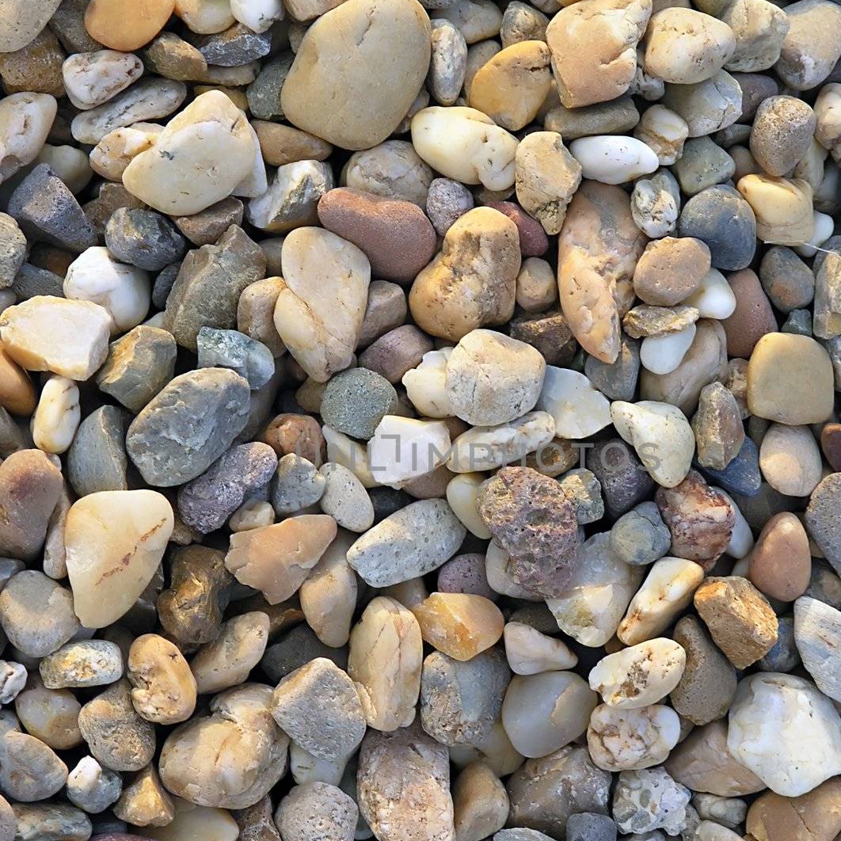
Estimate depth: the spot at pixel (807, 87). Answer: approximately 487 mm
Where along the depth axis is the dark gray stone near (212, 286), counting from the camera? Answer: approximately 460 mm
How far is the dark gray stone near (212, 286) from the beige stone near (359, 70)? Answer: approximately 66 mm
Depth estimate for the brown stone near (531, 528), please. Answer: approximately 455 mm
